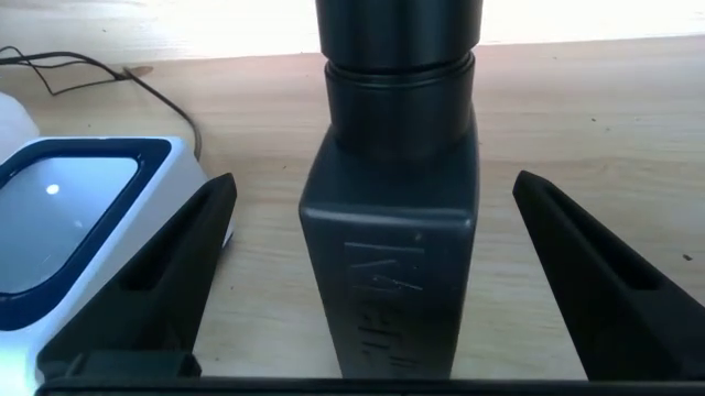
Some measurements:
### For my depth test, please say which of the point at x=557, y=272 and the point at x=130, y=33 is the farther object.
point at x=130, y=33

### Guess how far the point at x=259, y=154 is from the lens. Measure in m. Digits only.
0.273

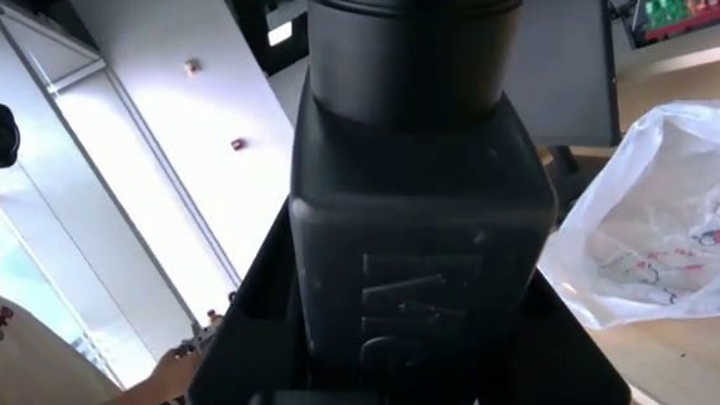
### For my depth test, please say which of the point at x=217, y=292 and the bottle @ x=419, y=274 is the farther object.
point at x=217, y=292

### Guess how far the point at x=227, y=193 is from the lens. Measure in m. Digits only.
3.296

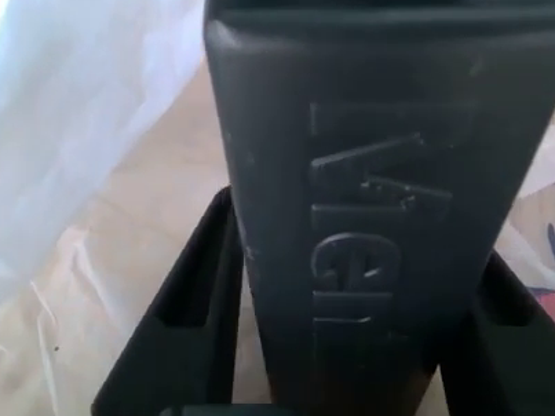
### For my depth test, please say which of the point at x=529, y=105 and the point at x=99, y=327 is the farther object.
point at x=99, y=327

### Guess how far the point at x=486, y=339 is from the lens. Measure in m. Digits only.
0.074

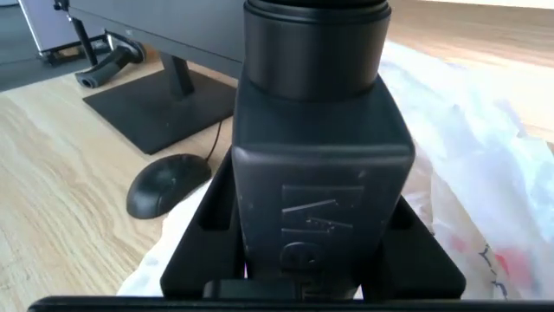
### For my depth test, please say which of the point at x=375, y=86 and the point at x=103, y=243 is the farther object.
point at x=103, y=243

### Guess how far the black square-bodied bottle @ x=320, y=173 is from the lens. Measure in m. Digits only.
0.056

